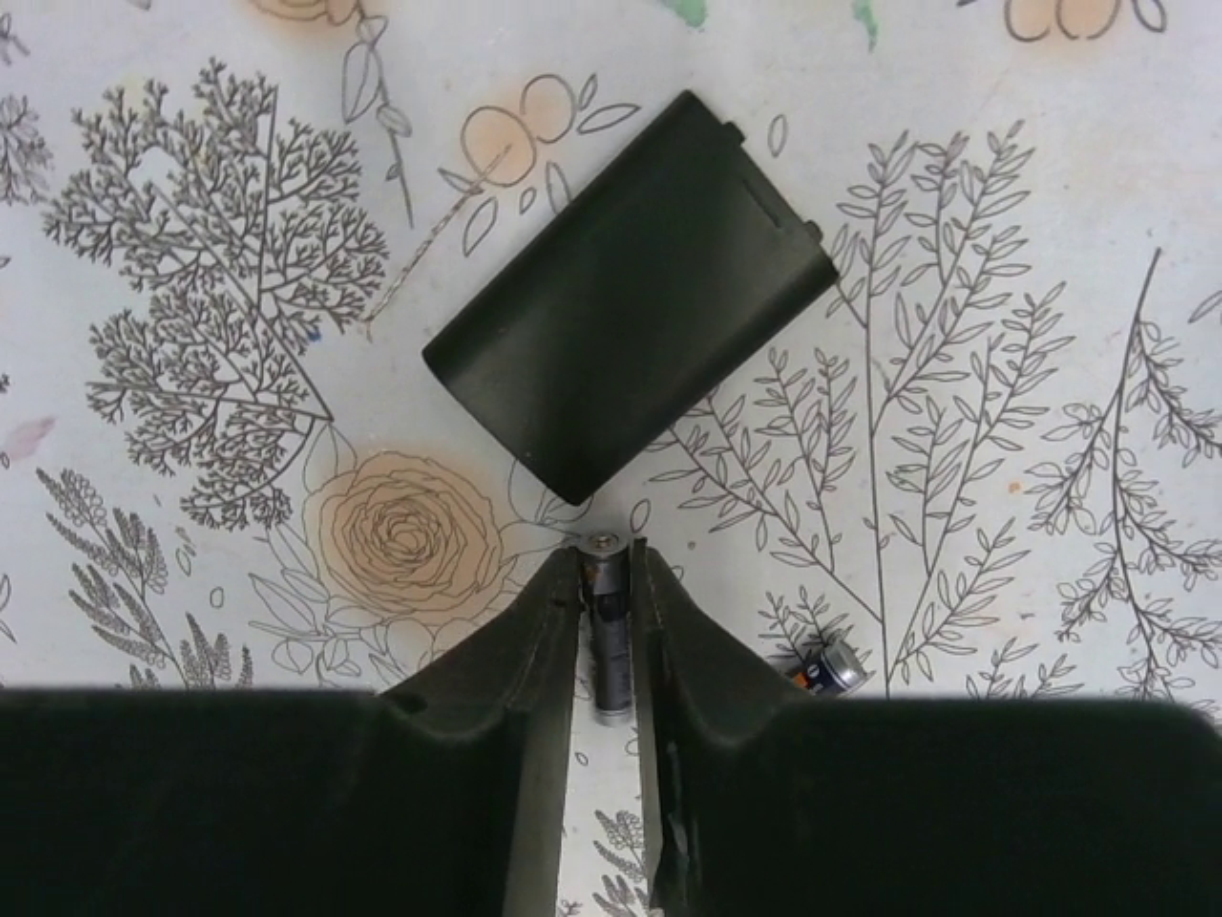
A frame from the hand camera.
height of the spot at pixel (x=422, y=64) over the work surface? Its height is 0 millimetres.
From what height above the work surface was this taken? The camera is at 131 millimetres.
